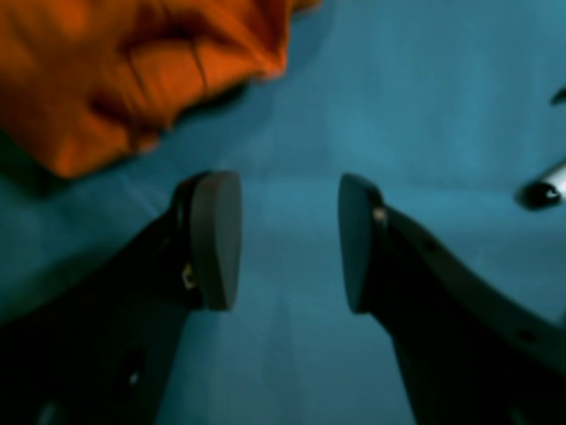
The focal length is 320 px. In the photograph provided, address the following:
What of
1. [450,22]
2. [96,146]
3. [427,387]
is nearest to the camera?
[427,387]

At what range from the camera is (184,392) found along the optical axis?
0.17 m

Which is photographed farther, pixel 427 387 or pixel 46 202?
pixel 46 202

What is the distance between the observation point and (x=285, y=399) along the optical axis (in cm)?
17.6

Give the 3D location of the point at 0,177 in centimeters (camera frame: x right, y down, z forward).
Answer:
(-13.7, -1.7, 15.8)

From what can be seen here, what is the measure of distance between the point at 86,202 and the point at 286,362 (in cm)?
13.4

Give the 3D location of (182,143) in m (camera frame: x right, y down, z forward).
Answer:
(-0.053, -0.036, 0.171)

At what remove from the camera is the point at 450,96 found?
0.19 m

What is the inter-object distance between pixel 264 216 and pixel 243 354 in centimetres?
7.5

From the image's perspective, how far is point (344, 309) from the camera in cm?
18.2

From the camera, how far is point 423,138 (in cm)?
19.2

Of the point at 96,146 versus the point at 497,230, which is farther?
the point at 497,230

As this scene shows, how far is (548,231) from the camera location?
0.662ft

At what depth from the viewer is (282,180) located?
0.18 meters

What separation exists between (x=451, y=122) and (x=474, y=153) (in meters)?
0.02

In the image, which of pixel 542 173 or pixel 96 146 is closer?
pixel 96 146

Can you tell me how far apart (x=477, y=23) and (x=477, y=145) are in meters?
0.08

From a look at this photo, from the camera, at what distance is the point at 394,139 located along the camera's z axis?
189 mm

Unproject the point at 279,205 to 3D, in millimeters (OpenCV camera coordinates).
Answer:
(-2, -4, 178)

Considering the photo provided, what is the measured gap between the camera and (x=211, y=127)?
6.84 inches

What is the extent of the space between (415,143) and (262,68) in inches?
3.88

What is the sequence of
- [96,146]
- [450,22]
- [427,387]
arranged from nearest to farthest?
1. [427,387]
2. [96,146]
3. [450,22]

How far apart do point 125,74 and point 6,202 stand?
0.09 metres
